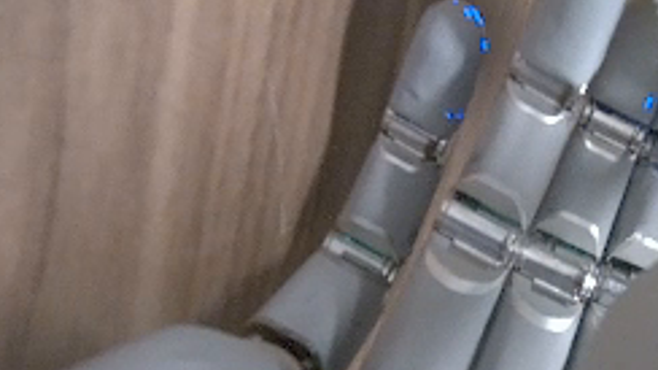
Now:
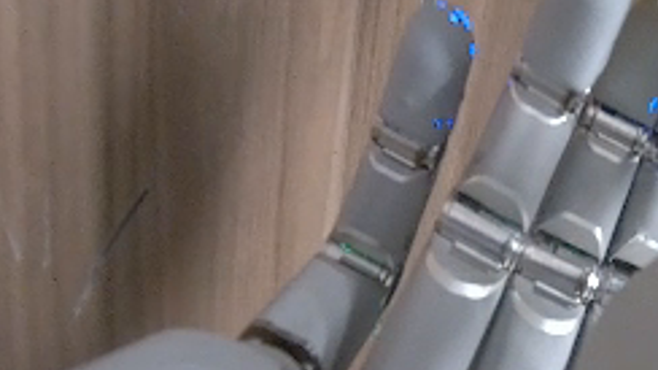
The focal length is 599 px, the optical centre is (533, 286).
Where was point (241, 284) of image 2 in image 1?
hidden
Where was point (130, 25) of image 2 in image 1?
out of view
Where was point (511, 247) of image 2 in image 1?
moved
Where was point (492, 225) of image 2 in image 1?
moved
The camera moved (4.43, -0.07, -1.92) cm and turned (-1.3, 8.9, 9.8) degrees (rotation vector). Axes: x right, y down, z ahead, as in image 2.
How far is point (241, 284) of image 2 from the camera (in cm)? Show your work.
Match in image 1: hidden, so can't triangulate
Estimated depth ≈ 23.4 cm
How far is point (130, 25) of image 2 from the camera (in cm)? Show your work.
Match in image 1: out of view, so can't triangulate
Estimated depth ≈ 15.8 cm
